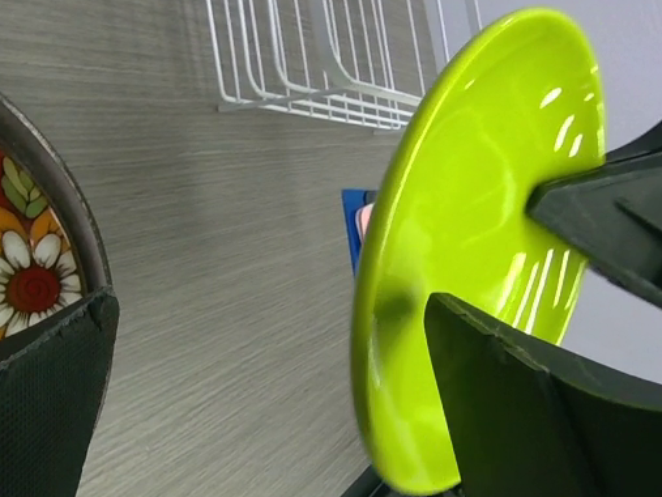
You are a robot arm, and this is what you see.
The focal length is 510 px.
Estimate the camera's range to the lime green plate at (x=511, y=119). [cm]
17.0
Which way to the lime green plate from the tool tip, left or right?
right
